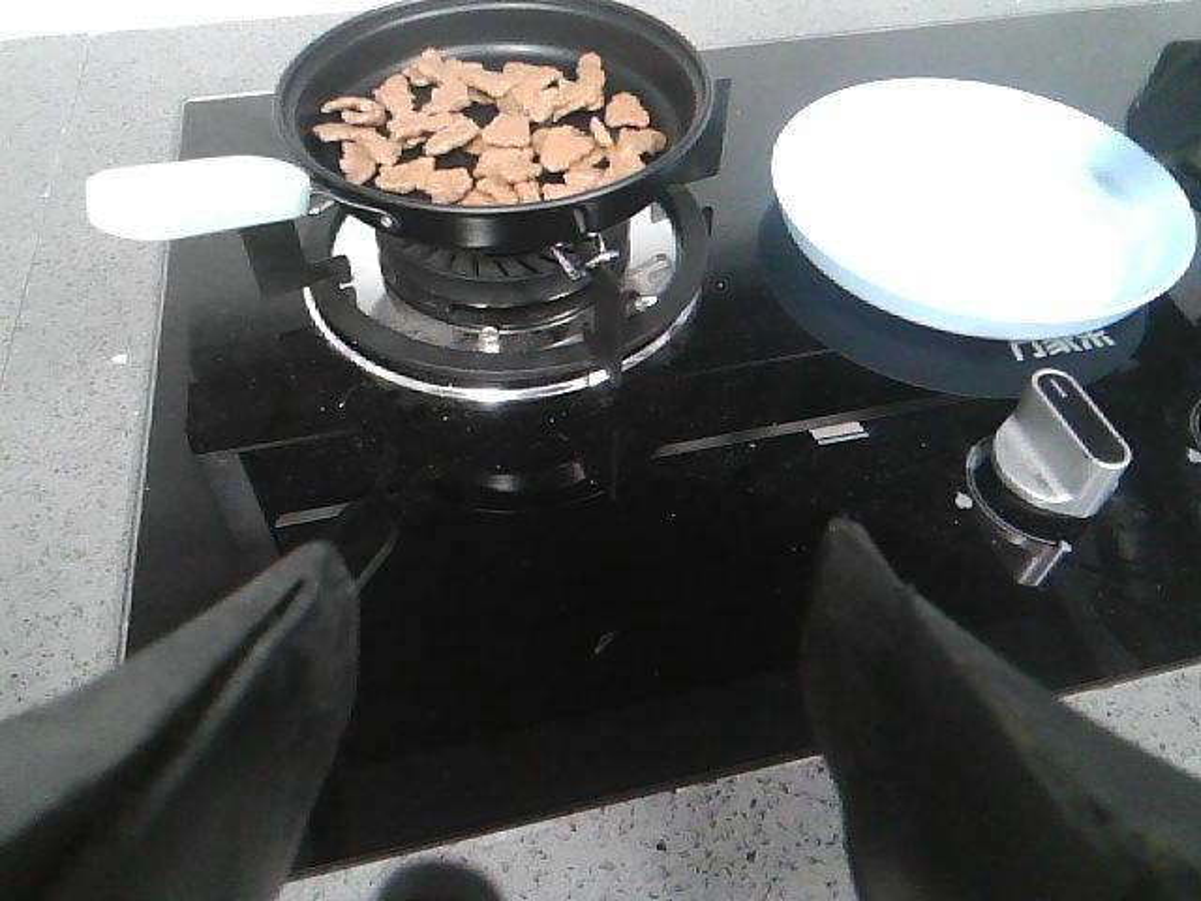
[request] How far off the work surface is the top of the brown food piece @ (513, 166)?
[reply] around 3 in
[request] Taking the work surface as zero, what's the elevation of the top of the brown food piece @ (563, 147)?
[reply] around 3 in
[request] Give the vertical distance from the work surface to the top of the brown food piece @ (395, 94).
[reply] around 3 in
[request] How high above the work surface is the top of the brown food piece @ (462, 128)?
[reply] around 3 in
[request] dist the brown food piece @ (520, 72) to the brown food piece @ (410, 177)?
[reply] around 4 in
